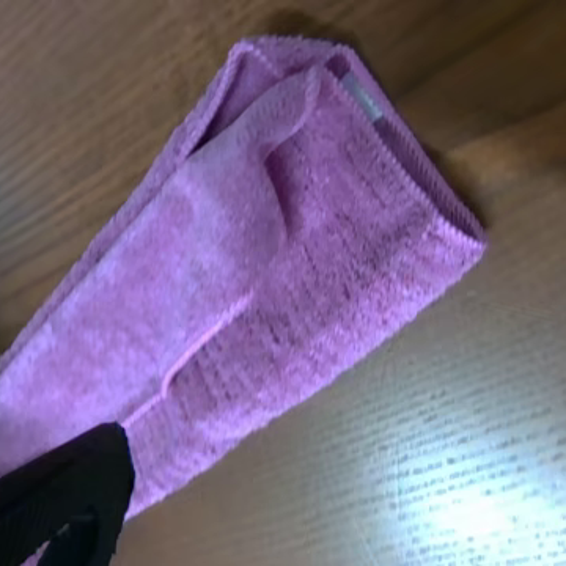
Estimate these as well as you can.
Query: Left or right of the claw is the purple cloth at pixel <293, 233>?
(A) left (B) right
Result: A
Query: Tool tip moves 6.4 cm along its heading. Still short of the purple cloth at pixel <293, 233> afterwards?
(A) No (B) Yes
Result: B
